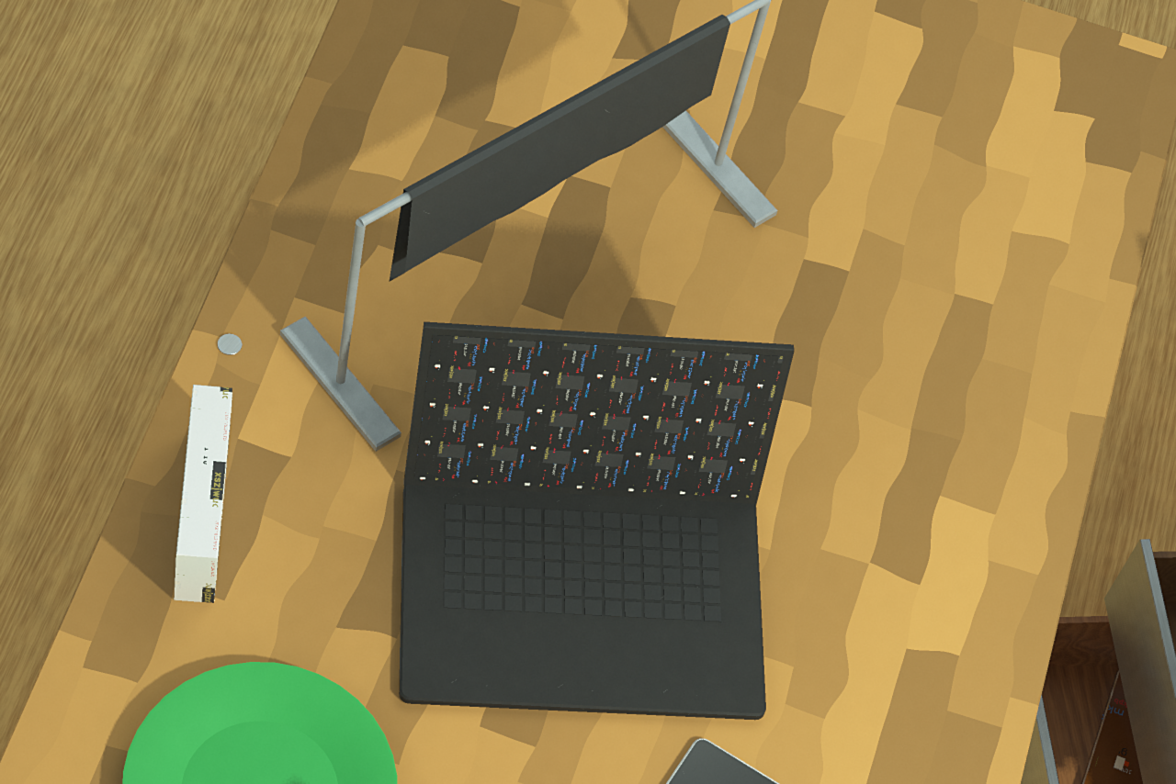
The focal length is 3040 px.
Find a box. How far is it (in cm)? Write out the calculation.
Pixel: (203, 494)
Opposite edges: (193, 600), (212, 386)
Size in pixels = sqrt((212 - 193)**2 + (600 - 386)**2) = 215 px
Real size ~ 20.1 cm
Depth = focal length * real size / size in pixels = 3040 * 20.1 / 215 = 284.2 cm
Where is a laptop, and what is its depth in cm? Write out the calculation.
Pixel: (586, 521)
Opposite edges: (580, 710), (604, 334)
Size in pixels = sqrt((604 - 580)**2 + (710 - 334)**2) = 377 px
Real size ~ 35.0 cm
Depth = focal length * real size / size in pixels = 3040 * 35.0 / 377 = 282.2 cm
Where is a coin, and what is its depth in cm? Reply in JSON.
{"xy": [230, 344], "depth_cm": 297.4}
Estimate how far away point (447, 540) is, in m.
2.881
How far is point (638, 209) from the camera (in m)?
3.129
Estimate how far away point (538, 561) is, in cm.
288.4
